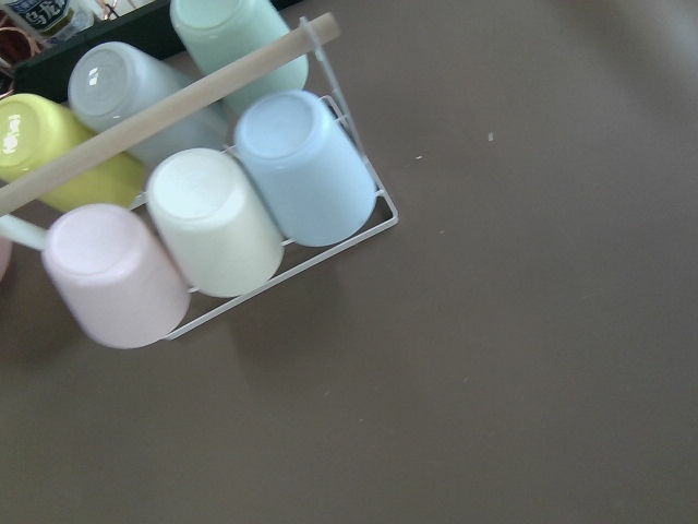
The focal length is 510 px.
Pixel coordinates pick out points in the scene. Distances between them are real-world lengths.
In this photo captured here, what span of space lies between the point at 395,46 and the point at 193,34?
211mm

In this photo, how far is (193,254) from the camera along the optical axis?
11.87 inches

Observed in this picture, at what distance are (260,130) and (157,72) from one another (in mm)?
84

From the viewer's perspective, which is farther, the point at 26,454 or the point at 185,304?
the point at 26,454

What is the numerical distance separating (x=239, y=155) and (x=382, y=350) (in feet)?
0.64

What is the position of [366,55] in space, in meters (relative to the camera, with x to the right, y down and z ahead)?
(0.016, -0.190, 0.459)

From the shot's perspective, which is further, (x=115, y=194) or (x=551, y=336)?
(x=551, y=336)

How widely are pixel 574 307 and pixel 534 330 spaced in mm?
34

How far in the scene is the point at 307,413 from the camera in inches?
15.76

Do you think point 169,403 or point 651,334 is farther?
point 169,403

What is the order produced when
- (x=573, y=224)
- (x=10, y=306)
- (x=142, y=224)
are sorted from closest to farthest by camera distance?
(x=142, y=224)
(x=573, y=224)
(x=10, y=306)

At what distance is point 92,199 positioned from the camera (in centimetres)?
34.9

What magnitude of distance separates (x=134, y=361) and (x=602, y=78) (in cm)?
45.9

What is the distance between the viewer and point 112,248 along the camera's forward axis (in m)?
0.28

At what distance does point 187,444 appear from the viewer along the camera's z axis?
1.349 feet

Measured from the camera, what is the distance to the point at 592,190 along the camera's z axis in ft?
1.31

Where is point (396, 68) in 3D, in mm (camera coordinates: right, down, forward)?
(42, -175, 451)

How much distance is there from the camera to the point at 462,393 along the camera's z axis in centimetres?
38.4

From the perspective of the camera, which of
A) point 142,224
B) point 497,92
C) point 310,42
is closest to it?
point 310,42

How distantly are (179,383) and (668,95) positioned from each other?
0.46m

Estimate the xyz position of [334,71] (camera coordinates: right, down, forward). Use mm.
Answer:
(-14, -176, 461)

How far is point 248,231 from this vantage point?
0.964 feet

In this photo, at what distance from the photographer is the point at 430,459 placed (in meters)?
0.38
